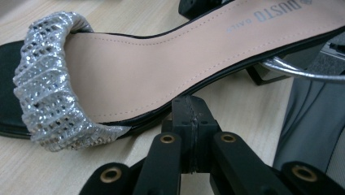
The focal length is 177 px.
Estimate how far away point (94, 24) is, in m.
0.161
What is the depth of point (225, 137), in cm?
7.2
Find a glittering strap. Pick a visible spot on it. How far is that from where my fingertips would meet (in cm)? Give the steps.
Where the fingertips would meet: at (188, 107), depth ≈ 11.2 cm
Glittering strap: at (50, 79), depth ≈ 9.0 cm
Ahead = object depth - fingertip depth = 9.0 - 11.2 = -2.2 cm
Right of the fingertips ≈ -7.3 cm
Down from the fingertips ≈ -1.6 cm
Straight-line distance = sqrt(ahead^2 + right^2 + down^2) = sqrt((-2.2)^2 + (-7.3)^2 + (-1.6)^2) = 7.8 cm
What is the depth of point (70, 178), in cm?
9.9
